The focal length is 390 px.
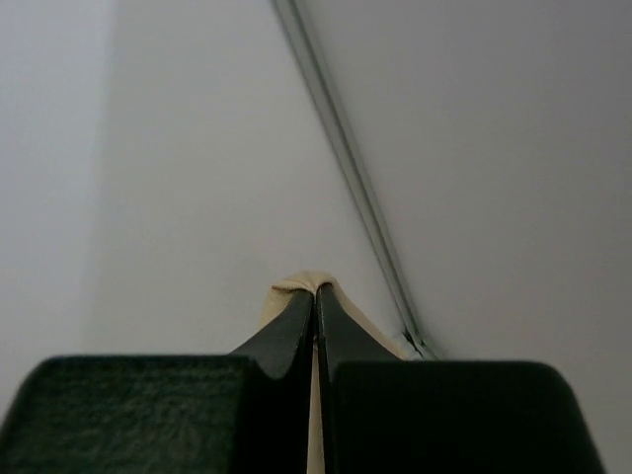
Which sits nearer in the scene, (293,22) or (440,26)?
(440,26)

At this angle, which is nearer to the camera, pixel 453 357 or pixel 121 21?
pixel 121 21

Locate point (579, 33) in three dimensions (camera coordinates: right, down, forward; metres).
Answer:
(0.143, -0.115, 0.212)

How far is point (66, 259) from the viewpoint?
1.656ft

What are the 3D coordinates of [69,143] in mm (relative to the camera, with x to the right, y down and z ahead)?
(-297, -114, 453)

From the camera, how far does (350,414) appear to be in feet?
0.112

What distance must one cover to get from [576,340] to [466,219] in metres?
0.154

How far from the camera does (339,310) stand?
0.110 meters

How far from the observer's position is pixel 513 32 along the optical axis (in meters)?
0.247

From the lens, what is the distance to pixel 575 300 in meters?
0.336

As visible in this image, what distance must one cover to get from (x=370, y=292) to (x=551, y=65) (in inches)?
21.89

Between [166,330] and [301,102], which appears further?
[166,330]

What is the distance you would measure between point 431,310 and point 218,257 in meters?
0.377

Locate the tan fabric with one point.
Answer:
(313, 278)

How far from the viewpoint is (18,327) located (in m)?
0.517

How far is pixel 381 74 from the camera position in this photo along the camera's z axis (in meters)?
0.403

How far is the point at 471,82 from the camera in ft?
0.986

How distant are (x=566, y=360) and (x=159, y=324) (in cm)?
54.5
